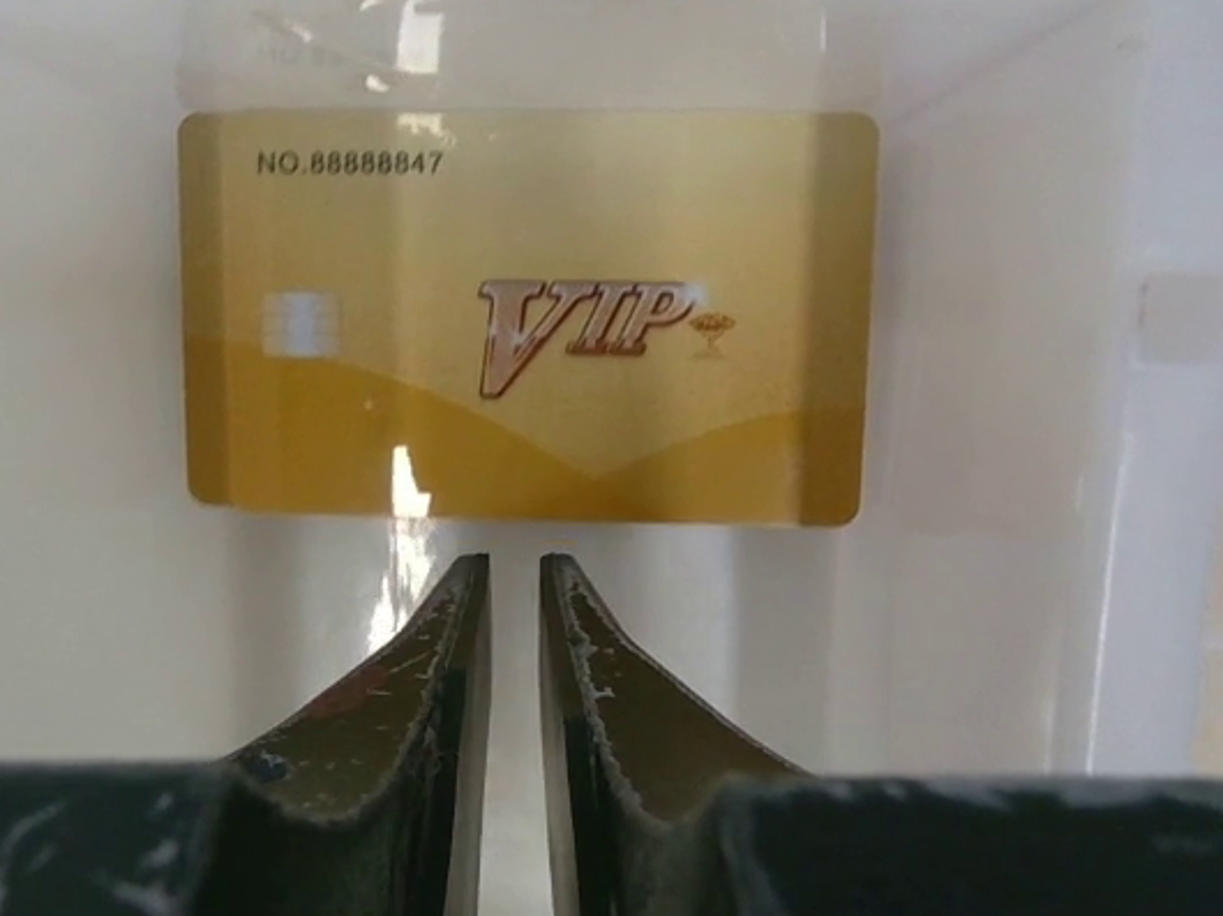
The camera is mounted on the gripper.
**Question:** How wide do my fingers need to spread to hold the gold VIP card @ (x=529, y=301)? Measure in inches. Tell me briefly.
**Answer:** The width of the gold VIP card @ (x=529, y=301) is 2.1 in.

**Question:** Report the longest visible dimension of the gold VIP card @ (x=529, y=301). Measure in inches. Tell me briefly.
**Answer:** Measured along its longest side, the gold VIP card @ (x=529, y=301) is about 3.6 in.

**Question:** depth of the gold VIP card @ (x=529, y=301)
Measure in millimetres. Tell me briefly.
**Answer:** The z-distance from the camera to the gold VIP card @ (x=529, y=301) is 131 mm.

